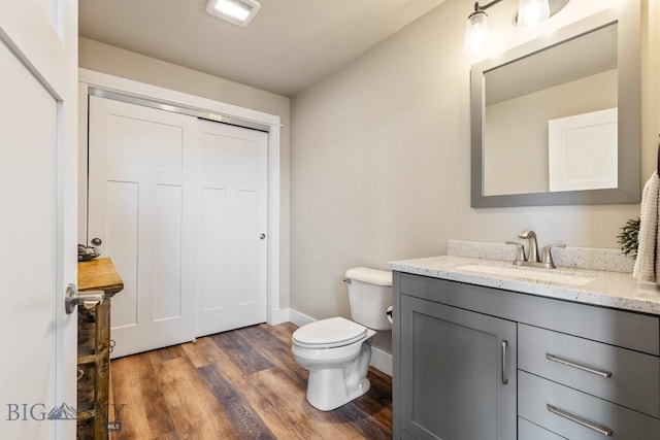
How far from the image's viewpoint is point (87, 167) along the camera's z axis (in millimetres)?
2199

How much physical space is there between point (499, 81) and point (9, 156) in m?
1.85

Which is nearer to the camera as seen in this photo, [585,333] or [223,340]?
[585,333]

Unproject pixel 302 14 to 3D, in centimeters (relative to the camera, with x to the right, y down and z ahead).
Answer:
(-17, -127, 192)

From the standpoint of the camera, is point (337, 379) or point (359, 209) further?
point (359, 209)

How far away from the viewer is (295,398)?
1836 mm

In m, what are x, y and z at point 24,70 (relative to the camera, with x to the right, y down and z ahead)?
(-0.49, -0.24, 0.49)

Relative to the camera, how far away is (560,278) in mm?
1200

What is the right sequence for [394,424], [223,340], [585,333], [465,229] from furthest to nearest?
[223,340] > [465,229] > [394,424] > [585,333]

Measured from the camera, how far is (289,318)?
3158 millimetres

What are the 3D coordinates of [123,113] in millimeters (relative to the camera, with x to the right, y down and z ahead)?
(-1571, -807, 2352)

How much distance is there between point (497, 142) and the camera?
5.20ft

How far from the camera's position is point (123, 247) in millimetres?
2361

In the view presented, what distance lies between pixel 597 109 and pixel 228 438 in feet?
7.31

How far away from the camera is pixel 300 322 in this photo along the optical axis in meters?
3.00

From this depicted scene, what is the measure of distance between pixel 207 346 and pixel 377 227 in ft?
5.64

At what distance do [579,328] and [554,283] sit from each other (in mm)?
137

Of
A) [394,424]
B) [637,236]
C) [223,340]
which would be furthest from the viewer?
[223,340]

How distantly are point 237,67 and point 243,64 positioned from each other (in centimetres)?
8

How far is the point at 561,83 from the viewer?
1382mm

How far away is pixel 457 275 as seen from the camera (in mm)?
1178

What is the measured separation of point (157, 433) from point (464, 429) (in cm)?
146
